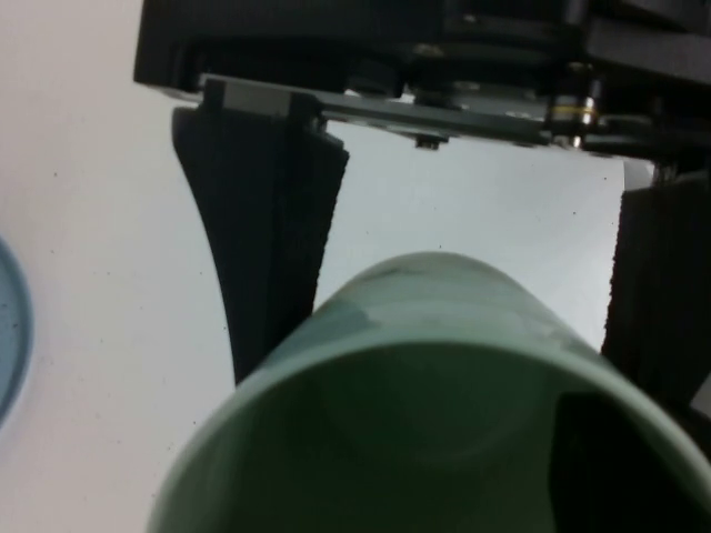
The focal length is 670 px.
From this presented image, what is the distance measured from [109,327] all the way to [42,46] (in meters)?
0.187

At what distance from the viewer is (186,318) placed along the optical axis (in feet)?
1.217

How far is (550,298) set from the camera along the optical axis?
16.87 inches

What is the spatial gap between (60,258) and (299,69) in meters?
0.295

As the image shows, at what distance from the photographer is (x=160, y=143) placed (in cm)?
40.9

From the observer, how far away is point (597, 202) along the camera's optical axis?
460 mm

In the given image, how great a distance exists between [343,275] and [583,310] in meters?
0.155

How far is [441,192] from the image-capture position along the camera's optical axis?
1.442ft

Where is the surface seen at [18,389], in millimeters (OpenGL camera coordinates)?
(-167, -57, -336)

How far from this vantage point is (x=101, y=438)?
0.336 m

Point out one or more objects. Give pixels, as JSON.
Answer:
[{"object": "cup", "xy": [444, 334]}]

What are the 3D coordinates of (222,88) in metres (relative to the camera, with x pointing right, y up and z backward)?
(-0.024, 0.033, -0.120)

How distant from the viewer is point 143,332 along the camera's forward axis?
363 mm

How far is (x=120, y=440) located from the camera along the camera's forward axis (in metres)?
0.338

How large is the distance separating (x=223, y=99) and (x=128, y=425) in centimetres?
26.2
